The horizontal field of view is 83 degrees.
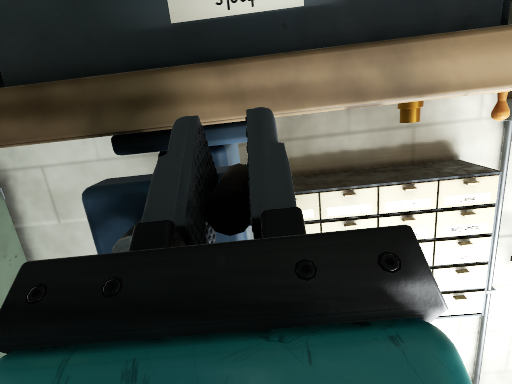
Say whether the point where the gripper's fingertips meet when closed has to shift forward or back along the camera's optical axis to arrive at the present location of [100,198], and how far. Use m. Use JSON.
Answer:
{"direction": "forward", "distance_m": 0.064}

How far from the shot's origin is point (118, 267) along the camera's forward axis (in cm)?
6.8

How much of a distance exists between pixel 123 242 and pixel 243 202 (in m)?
0.084

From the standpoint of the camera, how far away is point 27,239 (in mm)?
1037

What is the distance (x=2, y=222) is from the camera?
94.7 cm

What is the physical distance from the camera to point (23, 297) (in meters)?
0.066

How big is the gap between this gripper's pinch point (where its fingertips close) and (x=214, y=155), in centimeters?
15.5

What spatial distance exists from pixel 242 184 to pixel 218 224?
0.062 feet

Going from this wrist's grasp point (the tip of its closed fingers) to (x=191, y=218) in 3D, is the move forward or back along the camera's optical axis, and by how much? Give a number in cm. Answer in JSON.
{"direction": "back", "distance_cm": 3.9}

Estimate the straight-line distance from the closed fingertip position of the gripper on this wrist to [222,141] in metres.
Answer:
0.132

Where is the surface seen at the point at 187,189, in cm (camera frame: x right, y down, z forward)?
(-2.1, -0.1, 9.1)

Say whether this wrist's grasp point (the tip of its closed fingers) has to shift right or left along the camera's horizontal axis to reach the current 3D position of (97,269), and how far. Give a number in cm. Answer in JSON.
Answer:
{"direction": "left", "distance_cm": 2.6}

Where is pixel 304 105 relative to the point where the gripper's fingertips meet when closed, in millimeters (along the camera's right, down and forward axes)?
(48, -45, 89)

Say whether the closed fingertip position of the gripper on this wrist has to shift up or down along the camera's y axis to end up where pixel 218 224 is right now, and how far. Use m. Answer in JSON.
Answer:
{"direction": "down", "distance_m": 0.032}

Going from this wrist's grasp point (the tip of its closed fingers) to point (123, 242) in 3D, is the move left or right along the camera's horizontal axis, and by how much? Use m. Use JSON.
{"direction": "left", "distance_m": 0.057}

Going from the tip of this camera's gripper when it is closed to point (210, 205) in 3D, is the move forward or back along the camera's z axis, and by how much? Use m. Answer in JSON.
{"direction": "back", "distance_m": 0.026}

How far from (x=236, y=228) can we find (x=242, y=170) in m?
0.039

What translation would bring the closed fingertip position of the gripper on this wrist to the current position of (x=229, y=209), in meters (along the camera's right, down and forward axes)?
(0.002, 0.026, -0.026)

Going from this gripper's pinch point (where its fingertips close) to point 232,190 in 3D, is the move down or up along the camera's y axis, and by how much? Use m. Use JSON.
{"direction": "down", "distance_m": 0.020}

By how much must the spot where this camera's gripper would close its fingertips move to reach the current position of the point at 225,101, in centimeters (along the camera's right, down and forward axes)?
(-1.2, -4.8, 9.0)
